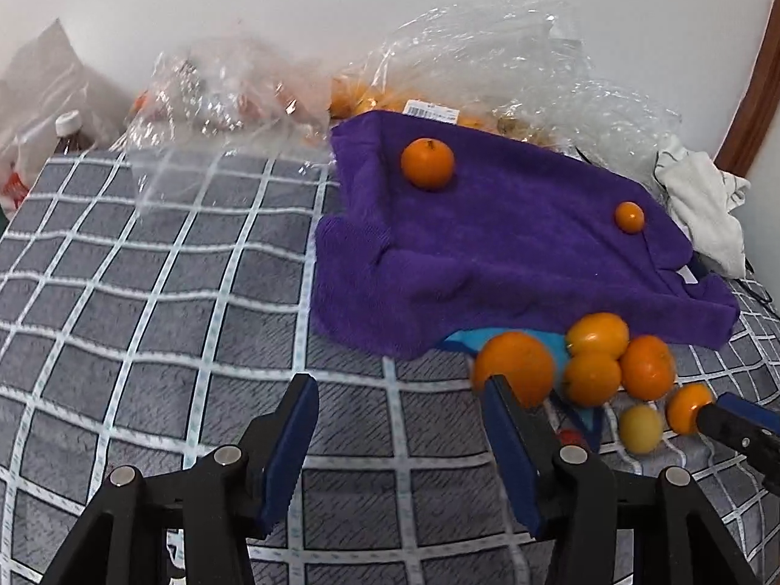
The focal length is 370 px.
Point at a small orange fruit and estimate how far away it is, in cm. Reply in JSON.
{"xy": [687, 406], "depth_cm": 17.0}
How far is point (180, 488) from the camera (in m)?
0.063
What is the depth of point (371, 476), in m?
0.134
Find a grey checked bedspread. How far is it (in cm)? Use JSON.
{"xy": [121, 327], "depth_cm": 14.8}
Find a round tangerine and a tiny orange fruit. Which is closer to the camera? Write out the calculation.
Round tangerine: at (427, 163), depth ≈ 27.2 cm
Tiny orange fruit: at (629, 216), depth ≈ 32.5 cm
Comparison: 27.2 < 32.5
Answer: round tangerine
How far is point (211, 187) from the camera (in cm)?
23.5
